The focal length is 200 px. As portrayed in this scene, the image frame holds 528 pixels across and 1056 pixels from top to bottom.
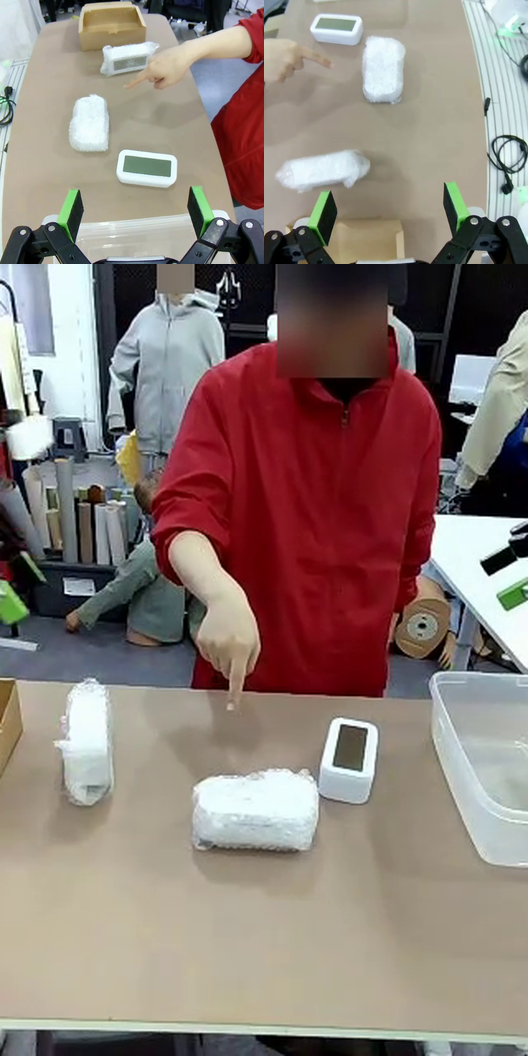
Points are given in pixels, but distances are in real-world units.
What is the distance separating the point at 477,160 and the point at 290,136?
1.533 feet

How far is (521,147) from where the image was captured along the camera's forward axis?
1.982 feet

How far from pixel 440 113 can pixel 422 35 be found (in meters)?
0.230

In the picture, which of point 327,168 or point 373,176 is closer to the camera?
point 327,168

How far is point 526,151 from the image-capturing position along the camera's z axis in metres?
0.587

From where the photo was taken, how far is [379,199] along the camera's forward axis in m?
0.437

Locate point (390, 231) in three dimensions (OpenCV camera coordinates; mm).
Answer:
(-11, 230, 421)

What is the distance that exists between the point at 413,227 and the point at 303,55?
43.6cm

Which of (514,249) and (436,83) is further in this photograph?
(436,83)

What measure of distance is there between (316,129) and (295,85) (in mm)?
142

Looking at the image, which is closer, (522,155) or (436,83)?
(436,83)

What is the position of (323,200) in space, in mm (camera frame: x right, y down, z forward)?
(-49, 47, 125)

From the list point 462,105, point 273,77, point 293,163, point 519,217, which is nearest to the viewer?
point 273,77

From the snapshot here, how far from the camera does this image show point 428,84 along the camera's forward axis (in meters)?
0.487

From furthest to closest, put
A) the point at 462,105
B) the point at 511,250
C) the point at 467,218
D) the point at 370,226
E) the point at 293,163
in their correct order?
the point at 462,105 > the point at 370,226 > the point at 293,163 > the point at 467,218 > the point at 511,250

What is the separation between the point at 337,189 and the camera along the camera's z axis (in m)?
0.436

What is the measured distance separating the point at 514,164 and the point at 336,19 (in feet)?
2.279

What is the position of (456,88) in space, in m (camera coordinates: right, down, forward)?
(0.155, -0.112, 0.489)

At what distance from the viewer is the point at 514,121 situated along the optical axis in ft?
2.051

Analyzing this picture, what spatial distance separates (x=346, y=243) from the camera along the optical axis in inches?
16.26

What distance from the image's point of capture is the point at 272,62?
0.289 metres

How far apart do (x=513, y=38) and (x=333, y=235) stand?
954 mm

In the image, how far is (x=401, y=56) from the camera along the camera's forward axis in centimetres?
42.9
